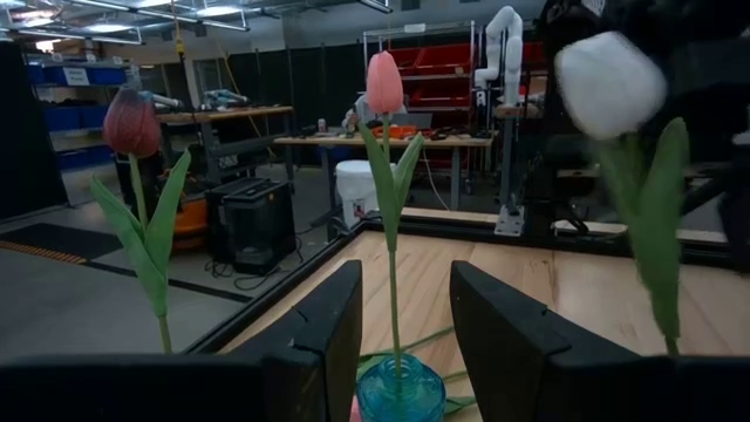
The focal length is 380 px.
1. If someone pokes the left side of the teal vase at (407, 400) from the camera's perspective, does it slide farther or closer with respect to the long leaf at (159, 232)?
farther
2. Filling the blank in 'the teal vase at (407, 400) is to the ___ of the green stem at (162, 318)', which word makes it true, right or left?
right
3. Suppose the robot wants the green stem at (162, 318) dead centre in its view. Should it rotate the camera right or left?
left
